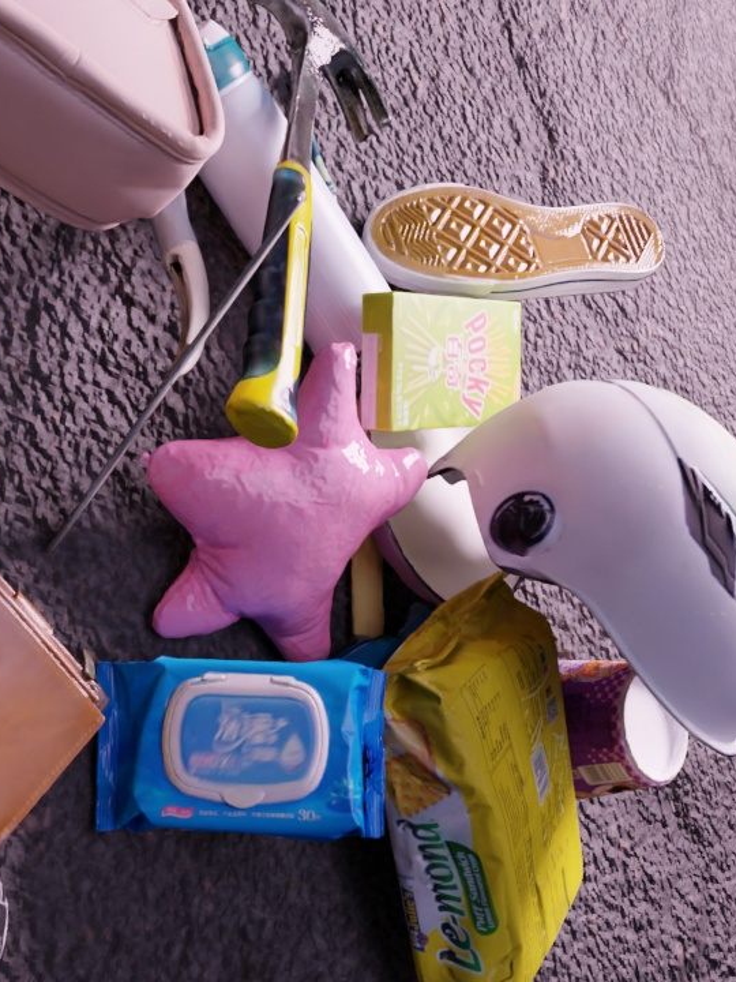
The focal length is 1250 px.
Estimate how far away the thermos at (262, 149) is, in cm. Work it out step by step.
Edge pixels: (200, 23), (373, 292)
Actual size across the view ≈ 20.2 cm
Apparent size = sqrt((373 - 200)^2 + (292 - 23)^2) = 320 px
Distance from the camera = focal length * actual size / apparent size = 1250 * 20.2 / 320 = 78.9 cm
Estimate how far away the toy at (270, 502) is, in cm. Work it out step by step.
Edge pixels: (329, 344), (327, 658)
Actual size across the view ≈ 17.9 cm
Apparent size = sqrt((329 - 327)^2 + (658 - 344)^2) = 314 px
Distance from the camera = focal length * actual size / apparent size = 1250 * 17.9 / 314 = 71.3 cm
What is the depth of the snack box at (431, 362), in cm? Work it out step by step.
Edge pixels: (361, 361), (520, 361)
Actual size across the view ≈ 10.4 cm
Apparent size = 520 - 361 = 159 px
Distance from the camera = focal length * actual size / apparent size = 1250 * 10.4 / 159 = 81.8 cm
